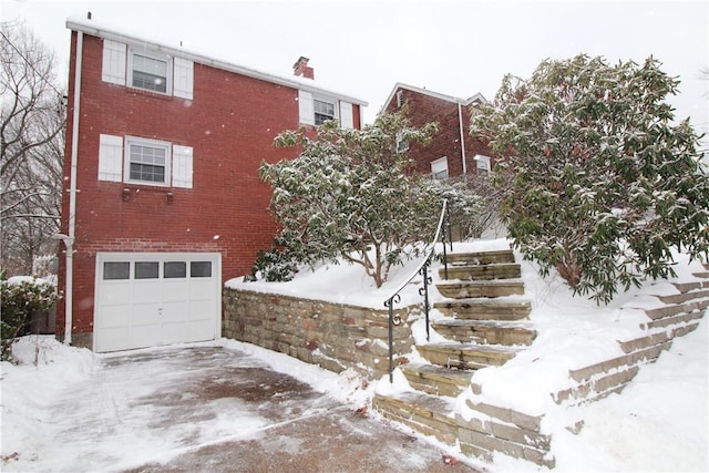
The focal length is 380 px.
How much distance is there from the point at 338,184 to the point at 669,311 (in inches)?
176

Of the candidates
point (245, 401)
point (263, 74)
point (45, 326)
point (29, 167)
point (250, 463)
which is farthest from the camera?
point (29, 167)

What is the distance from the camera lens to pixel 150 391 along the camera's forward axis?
221 inches

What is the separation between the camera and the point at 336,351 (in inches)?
229

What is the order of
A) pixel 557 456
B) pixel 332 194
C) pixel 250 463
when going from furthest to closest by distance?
1. pixel 332 194
2. pixel 250 463
3. pixel 557 456

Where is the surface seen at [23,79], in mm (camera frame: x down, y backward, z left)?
(-5194, -12586, 10918)

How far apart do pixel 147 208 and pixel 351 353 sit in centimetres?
668

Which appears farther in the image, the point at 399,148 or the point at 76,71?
the point at 76,71

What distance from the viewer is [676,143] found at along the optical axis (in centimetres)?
415

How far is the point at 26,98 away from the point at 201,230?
384 inches

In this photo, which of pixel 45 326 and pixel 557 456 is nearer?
pixel 557 456

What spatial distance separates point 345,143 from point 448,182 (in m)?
6.31

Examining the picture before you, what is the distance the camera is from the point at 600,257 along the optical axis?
412cm

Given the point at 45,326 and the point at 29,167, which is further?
the point at 29,167

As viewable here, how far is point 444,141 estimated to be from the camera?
1573cm

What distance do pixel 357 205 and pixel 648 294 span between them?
12.9 ft

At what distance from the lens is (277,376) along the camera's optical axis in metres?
6.21

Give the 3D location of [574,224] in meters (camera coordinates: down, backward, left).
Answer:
(-0.14, -4.43, -2.56)

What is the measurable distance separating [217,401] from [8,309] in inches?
175

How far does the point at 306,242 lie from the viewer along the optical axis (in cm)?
750

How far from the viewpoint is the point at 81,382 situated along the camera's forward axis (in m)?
6.22

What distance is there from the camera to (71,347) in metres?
7.89

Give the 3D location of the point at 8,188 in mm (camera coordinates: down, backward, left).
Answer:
(-1904, -15234, 13835)
